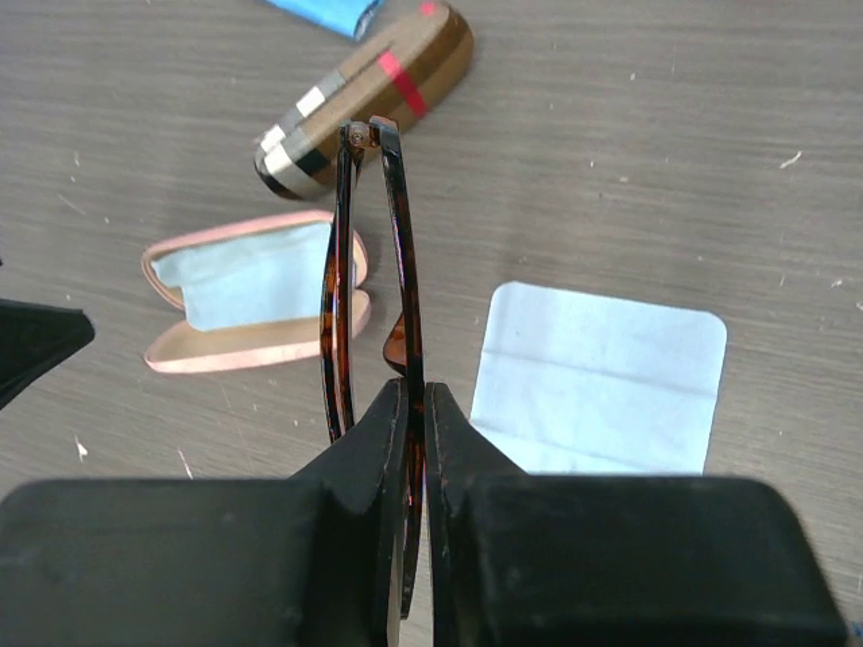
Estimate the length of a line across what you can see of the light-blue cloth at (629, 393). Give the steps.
Real span ≈ 13.5 cm
Opposite edges: (479, 370), (714, 407)
Span in the image = √((714 − 479)² + (407 − 370)²) = 238 px
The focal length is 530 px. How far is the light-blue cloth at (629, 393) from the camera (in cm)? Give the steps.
Depth = focal length × real span / span in the image = 530 × 13.5 / 238 = 30.1 cm
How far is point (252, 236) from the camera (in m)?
0.34
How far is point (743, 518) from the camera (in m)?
0.03
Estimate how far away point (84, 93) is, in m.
0.45
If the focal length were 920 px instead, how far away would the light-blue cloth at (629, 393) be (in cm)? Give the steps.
Depth = focal length × real span / span in the image = 920 × 13.5 / 238 = 52.2 cm
